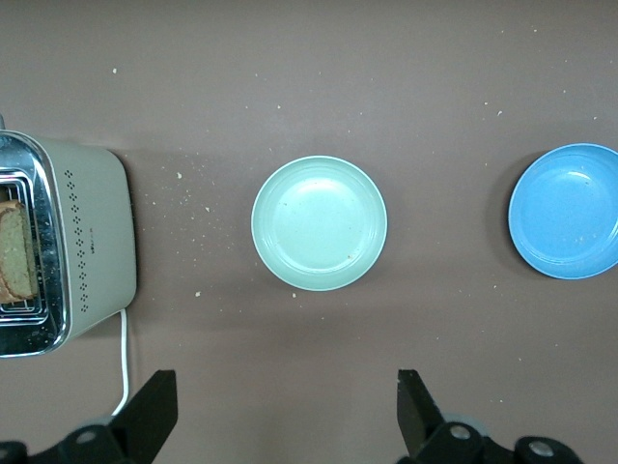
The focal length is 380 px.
To get the toaster centred in the shot as soon as possible, should the camera turn left or right?
=> left
Which side edge of the image, right or left, would the toaster reach first if pushed sideways along the shortest route out?
=> left
